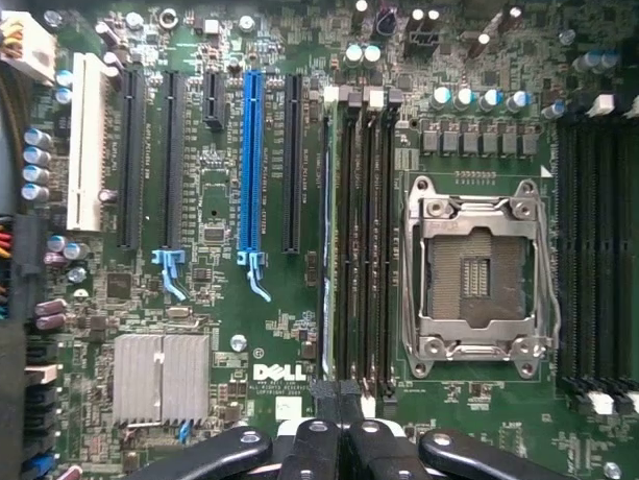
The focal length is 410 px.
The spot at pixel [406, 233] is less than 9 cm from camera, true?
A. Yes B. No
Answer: B.
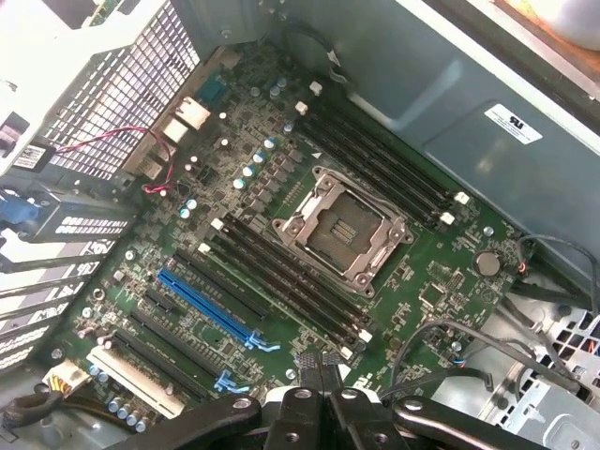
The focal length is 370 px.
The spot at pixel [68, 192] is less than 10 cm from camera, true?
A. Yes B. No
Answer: B.
